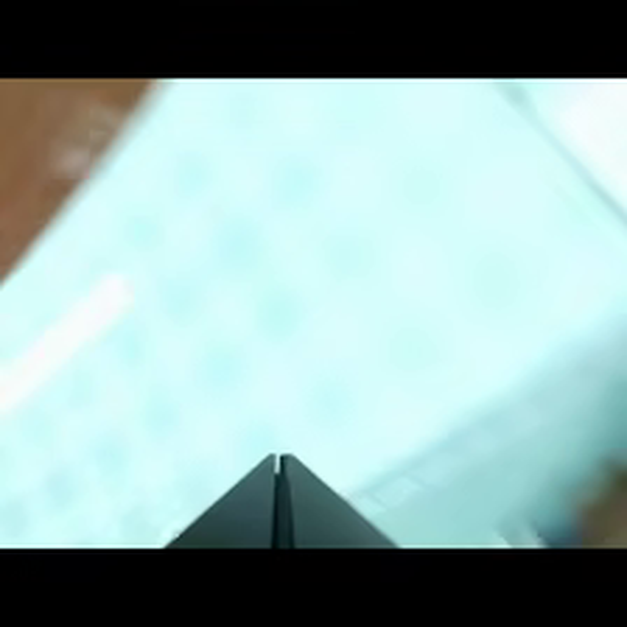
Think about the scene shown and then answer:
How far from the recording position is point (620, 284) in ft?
1.351

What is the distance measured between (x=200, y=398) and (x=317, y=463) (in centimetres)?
12.5

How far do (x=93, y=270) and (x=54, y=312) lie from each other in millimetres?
68

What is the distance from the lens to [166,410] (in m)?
0.584

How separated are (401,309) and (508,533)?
17.3 centimetres

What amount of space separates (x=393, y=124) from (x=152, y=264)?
25.2 centimetres

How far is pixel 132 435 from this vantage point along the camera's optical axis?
0.601 m

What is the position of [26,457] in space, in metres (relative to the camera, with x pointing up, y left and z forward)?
(-0.115, 0.257, 0.672)

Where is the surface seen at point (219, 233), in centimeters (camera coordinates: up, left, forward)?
(10.1, 4.6, 56.6)

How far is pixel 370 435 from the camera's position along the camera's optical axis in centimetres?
49.0

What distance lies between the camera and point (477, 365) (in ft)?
1.480

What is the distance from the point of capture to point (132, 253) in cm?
61.3

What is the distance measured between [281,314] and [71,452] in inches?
10.57

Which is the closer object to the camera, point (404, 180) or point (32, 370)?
point (404, 180)

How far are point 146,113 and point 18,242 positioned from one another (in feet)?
0.677

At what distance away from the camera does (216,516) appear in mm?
146

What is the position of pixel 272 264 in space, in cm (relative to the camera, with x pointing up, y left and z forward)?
(7.1, -0.1, 54.0)

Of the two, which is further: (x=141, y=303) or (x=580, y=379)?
(x=141, y=303)

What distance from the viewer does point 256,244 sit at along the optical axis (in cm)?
54.9

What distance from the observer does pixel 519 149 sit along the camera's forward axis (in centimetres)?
44.6

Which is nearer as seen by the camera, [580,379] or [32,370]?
[580,379]
